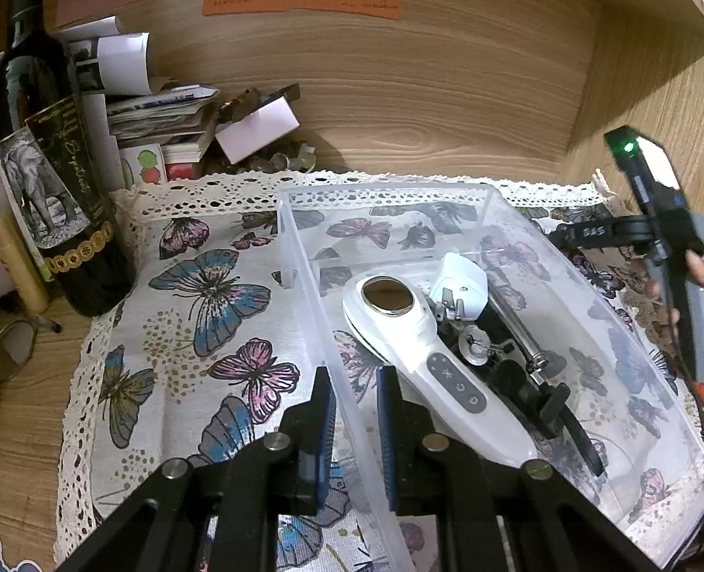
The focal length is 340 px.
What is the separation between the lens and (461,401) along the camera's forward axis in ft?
0.526

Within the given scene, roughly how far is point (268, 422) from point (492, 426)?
11.9cm

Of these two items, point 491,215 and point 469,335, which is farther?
point 491,215

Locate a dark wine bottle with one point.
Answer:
(50,157)

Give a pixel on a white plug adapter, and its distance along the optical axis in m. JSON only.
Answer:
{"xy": [460, 281], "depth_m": 0.209}

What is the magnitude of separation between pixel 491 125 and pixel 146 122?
40.5cm

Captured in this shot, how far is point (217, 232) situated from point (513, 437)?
26.6 cm

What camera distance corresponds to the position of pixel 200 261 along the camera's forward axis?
255mm

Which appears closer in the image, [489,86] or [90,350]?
[90,350]

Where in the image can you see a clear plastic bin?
(304, 246)

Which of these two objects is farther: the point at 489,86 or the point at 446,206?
the point at 489,86

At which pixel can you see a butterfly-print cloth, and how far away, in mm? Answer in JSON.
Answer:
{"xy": [206, 322], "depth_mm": 216}

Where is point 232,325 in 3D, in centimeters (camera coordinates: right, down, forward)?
(-8.0, 2.6, 21.6)

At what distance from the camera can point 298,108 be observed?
331mm

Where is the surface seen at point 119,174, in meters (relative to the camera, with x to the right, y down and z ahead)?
(-0.186, -0.091, 0.212)

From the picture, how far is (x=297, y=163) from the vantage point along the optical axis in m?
0.300

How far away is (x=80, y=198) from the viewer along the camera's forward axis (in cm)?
16.4

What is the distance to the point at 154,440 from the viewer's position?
0.154m

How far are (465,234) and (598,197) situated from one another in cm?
30.8

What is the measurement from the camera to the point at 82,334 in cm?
20.7

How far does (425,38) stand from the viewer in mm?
299
